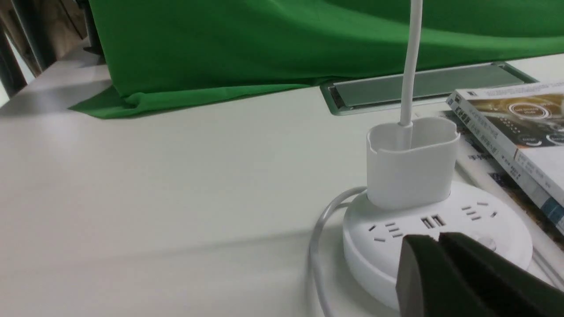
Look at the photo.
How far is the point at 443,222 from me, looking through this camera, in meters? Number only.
0.305
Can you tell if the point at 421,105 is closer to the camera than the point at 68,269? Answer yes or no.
No.
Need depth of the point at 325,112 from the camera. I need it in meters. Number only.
0.570
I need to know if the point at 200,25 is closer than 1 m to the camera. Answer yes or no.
Yes.
